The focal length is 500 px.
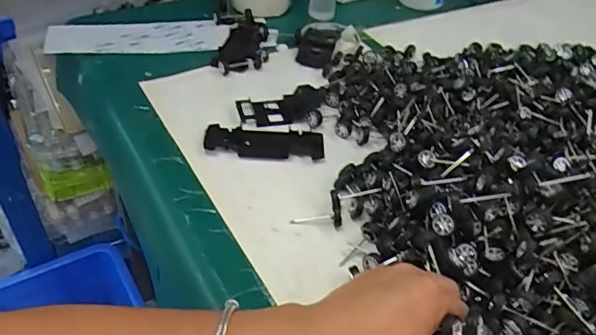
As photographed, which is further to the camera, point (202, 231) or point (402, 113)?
point (402, 113)

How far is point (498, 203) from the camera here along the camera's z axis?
0.416m

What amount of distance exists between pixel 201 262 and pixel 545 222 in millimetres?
278

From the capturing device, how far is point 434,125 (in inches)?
20.85

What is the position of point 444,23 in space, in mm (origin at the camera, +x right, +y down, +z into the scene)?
(240, -235, 829)

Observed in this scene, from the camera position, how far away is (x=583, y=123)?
560 mm

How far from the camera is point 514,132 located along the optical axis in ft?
1.768

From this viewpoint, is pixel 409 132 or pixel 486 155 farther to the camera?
pixel 409 132

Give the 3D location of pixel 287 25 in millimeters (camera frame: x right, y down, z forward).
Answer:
(-16, -212, 752)

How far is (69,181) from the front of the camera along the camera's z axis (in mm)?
895

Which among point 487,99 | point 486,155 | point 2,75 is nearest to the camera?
point 486,155

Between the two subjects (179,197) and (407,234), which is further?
(179,197)

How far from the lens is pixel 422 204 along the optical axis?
436 mm

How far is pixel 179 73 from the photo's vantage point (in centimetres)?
62.5

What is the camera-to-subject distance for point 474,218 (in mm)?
414

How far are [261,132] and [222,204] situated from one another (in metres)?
0.120

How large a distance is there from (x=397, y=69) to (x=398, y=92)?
0.070m

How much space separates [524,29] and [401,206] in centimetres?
63.7

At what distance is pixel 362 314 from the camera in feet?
1.013

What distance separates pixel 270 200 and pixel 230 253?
2.78 inches

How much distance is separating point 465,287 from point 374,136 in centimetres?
21.7

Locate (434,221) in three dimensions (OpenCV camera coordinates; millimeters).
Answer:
(114, 45, 419)

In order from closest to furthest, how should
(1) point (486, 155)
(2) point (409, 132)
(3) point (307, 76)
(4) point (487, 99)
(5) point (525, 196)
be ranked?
1. (5) point (525, 196)
2. (1) point (486, 155)
3. (2) point (409, 132)
4. (4) point (487, 99)
5. (3) point (307, 76)
